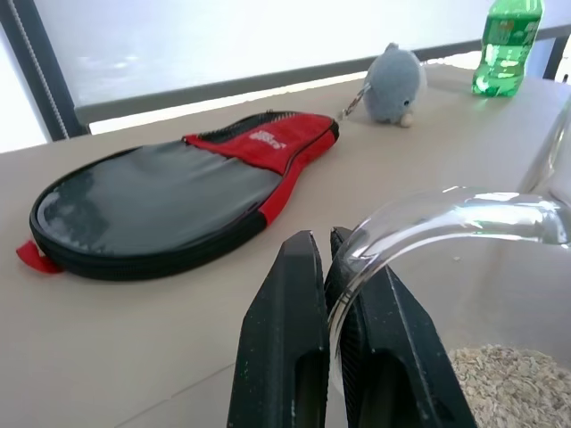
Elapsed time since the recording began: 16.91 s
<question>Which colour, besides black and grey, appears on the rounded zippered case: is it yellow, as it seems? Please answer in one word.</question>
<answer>Red</answer>
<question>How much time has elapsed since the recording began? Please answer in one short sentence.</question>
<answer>The elapsed time is 16.91 s.</answer>
<question>How much farther from the viewer is pixel (x=147, y=62) than the pale oatmeal at (x=512, y=382), in cm?</question>
<answer>44.5</answer>
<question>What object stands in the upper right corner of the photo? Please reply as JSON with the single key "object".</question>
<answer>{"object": "green bottle"}</answer>
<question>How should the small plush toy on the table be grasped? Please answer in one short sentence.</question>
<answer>It should be grasped gently around its soft body.</answer>
<question>How far is pixel (x=105, y=227) located from pixel (x=175, y=63), in cm?</question>
<answer>46.6</answer>
